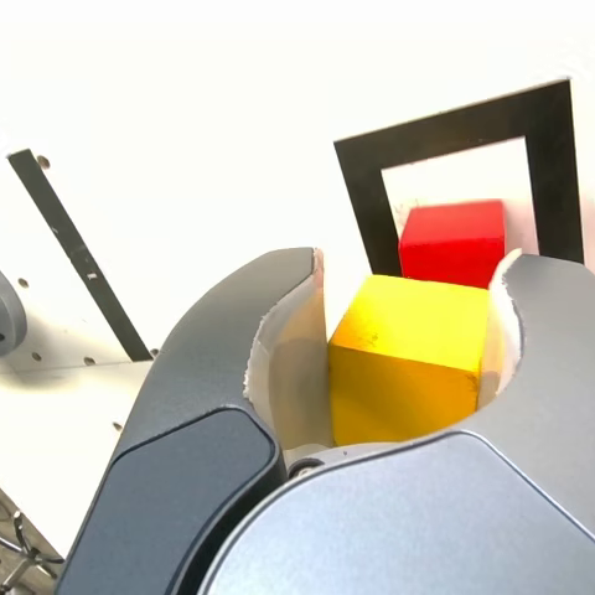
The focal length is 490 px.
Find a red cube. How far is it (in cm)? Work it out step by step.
Position in the image: (450, 242)
Edge pixels: (399, 244), (505, 244)
Size in pixels = 505 - 399 = 106 px
Physical size ≈ 4.0 cm
Distance from the camera = focal length · physical size / size in pixels = 490 · 4.0 / 106 = 18.5 cm
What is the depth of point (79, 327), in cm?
33.7
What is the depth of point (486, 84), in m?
0.191
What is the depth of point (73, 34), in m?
0.227
